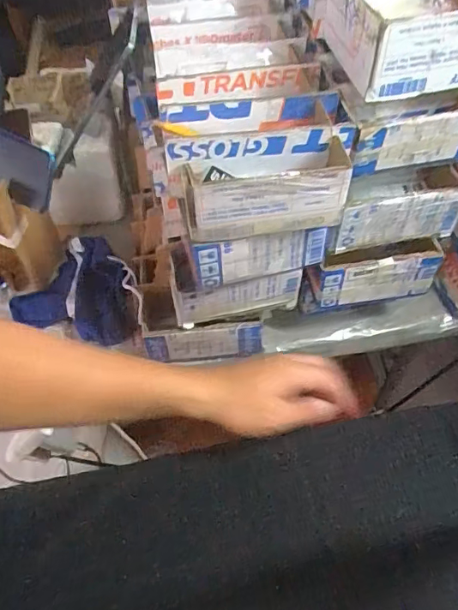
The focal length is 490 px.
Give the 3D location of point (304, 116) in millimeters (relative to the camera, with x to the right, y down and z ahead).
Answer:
(79, -199, 513)

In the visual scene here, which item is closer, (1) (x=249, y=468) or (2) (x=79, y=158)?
(1) (x=249, y=468)

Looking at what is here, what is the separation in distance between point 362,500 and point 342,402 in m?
0.086

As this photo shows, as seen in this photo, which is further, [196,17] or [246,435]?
[196,17]

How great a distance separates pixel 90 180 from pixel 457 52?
545 millimetres

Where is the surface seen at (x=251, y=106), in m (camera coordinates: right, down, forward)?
(0.023, -0.205, 0.501)

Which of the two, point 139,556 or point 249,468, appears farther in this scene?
point 249,468

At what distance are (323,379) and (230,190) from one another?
7.47 inches

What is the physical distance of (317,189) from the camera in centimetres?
44.8

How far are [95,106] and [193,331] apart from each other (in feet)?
1.339

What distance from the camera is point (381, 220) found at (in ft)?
1.812

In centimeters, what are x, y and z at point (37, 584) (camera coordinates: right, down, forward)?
(-15.5, 22.7, 39.9)

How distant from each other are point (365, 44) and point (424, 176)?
0.707 ft

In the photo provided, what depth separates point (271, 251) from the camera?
52.3 centimetres

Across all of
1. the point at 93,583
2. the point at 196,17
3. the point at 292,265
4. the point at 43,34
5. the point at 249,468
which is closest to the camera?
the point at 93,583

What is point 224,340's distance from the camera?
638 mm

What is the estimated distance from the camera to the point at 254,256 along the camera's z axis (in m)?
0.521

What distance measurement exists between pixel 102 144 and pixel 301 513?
0.578m

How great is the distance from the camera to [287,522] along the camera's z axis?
424 millimetres

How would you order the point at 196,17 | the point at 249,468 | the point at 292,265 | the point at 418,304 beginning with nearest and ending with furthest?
the point at 249,468 → the point at 292,265 → the point at 196,17 → the point at 418,304

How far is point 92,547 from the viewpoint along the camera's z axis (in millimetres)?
413

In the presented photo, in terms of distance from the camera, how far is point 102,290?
0.699 meters

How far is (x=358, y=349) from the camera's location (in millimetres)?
711
